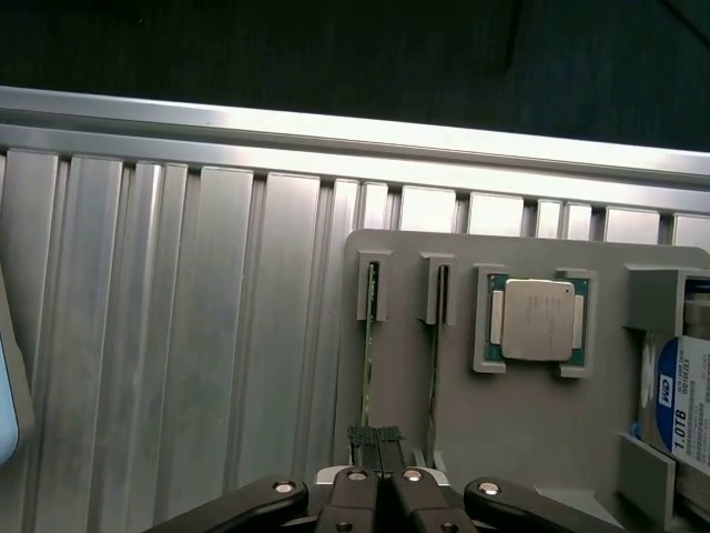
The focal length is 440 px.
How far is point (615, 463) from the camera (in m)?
0.244
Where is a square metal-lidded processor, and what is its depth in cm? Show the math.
Position in the image: (538, 308)
Endpoints: (536, 360), (540, 280)
Size in pixels = √((540 − 536)² + (360 − 280)²) = 80 px
Physical size ≈ 4.3 cm
Depth = focal length × physical size / size in pixels = 440 × 4.3 / 80 = 23.6 cm
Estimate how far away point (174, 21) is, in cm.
110.3
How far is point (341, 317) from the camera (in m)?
0.252
